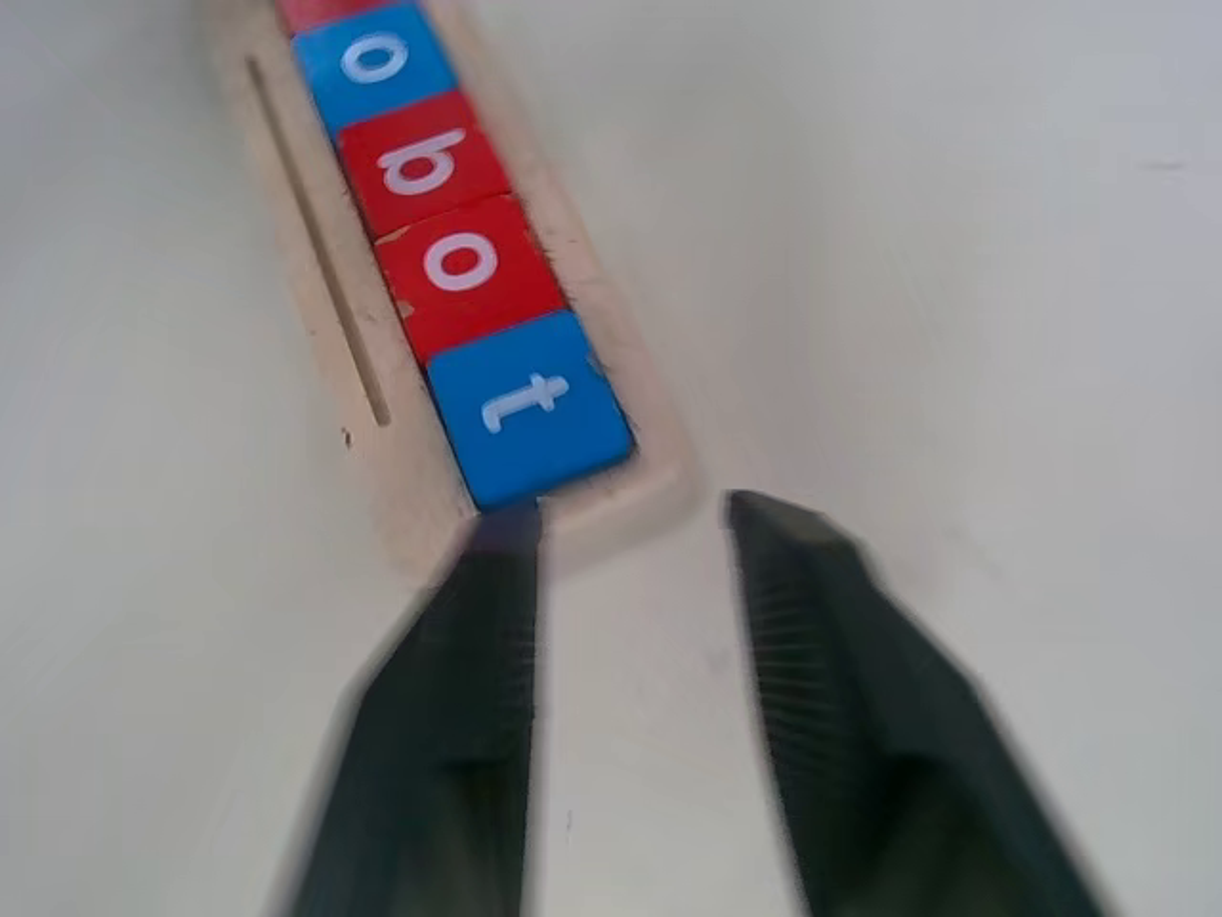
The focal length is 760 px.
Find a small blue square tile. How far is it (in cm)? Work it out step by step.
Pixel: (531, 415)
Edges: (451, 439), (604, 379)
Size in the image = √((604 - 451)² + (439 - 379)²) = 164 px
True size ≈ 2.9 cm
Distance = focal length × true size / size in the image = 760 × 2.9 / 164 = 13.4 cm
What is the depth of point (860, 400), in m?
0.15
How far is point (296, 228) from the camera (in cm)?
15.5
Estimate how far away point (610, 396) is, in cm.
13.5
